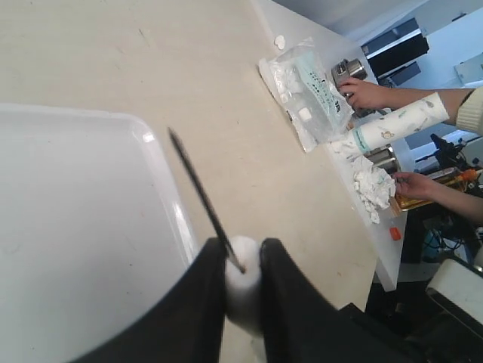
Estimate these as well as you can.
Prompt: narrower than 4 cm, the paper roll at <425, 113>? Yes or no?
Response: No

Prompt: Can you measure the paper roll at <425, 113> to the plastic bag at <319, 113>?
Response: Roughly 236 mm

